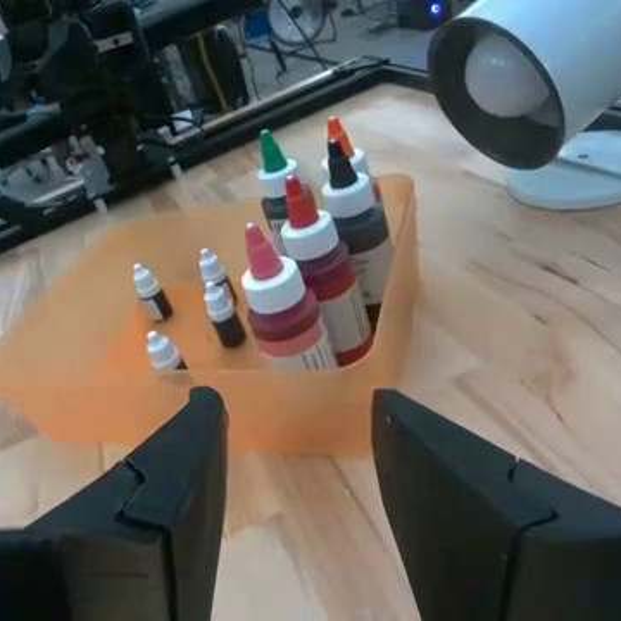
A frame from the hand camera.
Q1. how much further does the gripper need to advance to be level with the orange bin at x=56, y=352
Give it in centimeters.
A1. 26.3 cm

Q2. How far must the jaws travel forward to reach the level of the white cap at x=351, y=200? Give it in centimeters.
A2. 20.8 cm

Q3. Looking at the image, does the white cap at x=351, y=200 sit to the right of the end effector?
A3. Yes

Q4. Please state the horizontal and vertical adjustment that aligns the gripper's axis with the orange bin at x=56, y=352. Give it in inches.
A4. 5.7 in left, 4.3 in down

